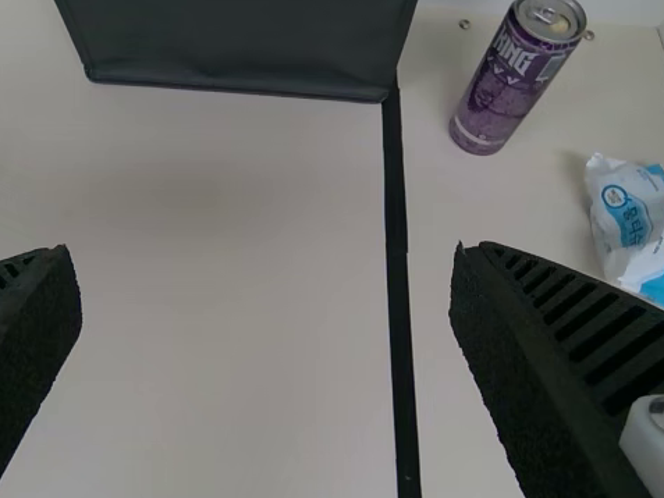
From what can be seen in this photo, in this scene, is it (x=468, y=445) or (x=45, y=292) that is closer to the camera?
(x=45, y=292)

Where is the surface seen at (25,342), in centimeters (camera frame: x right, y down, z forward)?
(-5.1, 1.6, 8.9)

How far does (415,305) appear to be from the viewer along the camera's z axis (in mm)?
464

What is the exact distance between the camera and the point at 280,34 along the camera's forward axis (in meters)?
0.460

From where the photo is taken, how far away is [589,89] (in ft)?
1.897

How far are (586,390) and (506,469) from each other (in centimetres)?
39.0

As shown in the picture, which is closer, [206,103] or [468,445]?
[468,445]

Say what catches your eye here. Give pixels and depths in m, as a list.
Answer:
- blue-white package (652, 234): 0.449 m
- purple can (518, 71): 0.418 m

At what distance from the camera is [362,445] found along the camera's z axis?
16.40 inches

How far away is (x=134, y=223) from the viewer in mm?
460

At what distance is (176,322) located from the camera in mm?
434

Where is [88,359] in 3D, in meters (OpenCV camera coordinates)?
(-0.188, 0.085, 0.414)

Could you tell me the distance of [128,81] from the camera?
0.506 m

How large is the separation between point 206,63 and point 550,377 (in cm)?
47.9

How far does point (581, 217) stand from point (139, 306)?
0.402 m

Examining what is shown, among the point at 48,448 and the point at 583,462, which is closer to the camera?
the point at 583,462

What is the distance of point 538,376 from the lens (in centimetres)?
7.8

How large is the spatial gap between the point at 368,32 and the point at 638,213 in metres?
0.275
